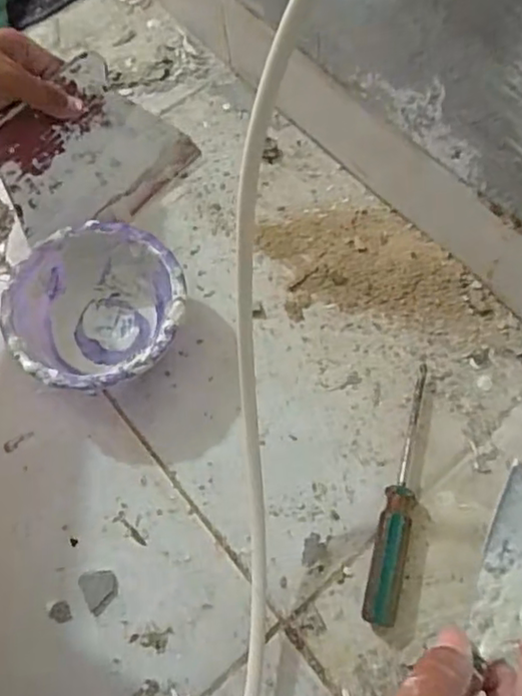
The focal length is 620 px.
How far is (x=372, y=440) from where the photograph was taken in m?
0.458

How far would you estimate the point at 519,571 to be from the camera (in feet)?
1.050

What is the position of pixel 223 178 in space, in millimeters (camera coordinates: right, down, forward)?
(-33, -152, 548)

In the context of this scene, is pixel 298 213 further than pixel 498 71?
Yes

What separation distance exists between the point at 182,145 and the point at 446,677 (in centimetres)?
44.5

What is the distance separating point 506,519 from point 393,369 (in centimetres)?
16.9

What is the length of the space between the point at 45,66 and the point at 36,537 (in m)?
0.351

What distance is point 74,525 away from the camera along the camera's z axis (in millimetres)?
444

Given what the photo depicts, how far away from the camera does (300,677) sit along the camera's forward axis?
0.404 m

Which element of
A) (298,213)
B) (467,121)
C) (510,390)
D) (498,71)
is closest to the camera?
(498,71)

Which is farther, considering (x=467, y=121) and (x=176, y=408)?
(x=176, y=408)

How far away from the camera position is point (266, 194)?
1.785ft

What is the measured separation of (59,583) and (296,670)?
0.542ft

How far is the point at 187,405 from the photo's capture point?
18.74 inches

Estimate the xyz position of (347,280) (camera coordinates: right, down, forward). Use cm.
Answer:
(7.0, -5.6, 50.5)

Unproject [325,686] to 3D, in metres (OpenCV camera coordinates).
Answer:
(0.040, 0.210, 0.401)

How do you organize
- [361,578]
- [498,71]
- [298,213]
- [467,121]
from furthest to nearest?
[298,213], [361,578], [467,121], [498,71]

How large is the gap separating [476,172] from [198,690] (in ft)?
1.241

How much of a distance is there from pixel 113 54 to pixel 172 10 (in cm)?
7.5

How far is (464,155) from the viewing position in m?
0.406

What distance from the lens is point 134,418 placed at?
1.547 ft

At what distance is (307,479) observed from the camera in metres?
0.450

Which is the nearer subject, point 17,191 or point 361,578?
point 361,578
